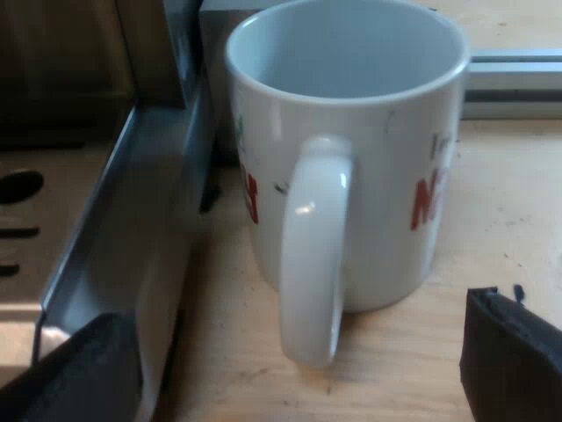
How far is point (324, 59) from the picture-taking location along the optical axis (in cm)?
22.1

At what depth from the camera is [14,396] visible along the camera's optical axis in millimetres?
72

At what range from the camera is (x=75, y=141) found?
0.211 meters

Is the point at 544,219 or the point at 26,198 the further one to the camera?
the point at 544,219

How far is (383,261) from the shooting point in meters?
0.197

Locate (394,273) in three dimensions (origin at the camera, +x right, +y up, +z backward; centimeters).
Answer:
(4.0, -2.0, -20.5)

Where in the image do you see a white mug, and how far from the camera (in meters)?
[352,159], 0.162 meters

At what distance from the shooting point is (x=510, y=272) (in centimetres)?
22.9

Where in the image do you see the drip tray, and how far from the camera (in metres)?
[54,207], 0.180 metres

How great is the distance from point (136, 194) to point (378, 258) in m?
0.090

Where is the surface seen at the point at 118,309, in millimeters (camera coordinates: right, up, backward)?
(-48, -25, -153)

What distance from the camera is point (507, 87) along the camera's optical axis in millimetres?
304

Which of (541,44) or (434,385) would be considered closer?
(434,385)

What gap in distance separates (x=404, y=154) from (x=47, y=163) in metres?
0.129

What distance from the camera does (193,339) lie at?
20.8 centimetres

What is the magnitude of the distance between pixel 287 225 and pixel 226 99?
14.4cm

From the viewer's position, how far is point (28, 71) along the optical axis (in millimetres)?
226

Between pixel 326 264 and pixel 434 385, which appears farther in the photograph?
pixel 434 385

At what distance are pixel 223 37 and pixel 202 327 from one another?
135 mm
